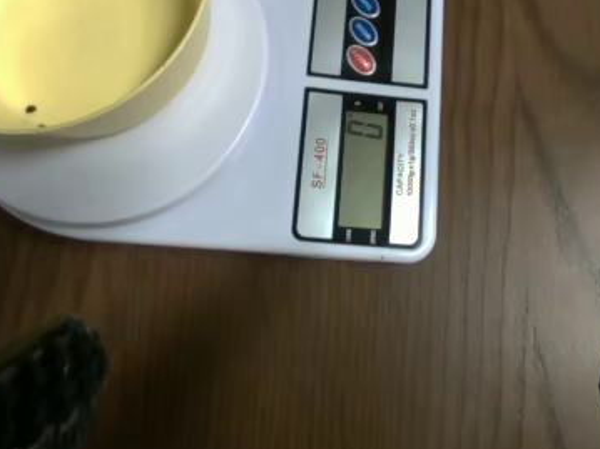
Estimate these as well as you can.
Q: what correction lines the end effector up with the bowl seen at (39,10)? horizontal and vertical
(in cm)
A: left by 13.4 centimeters, up by 2.9 centimeters
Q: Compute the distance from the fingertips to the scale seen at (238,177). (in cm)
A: 15.0 centimeters
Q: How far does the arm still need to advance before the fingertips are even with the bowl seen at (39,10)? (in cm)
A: 16.0 centimeters
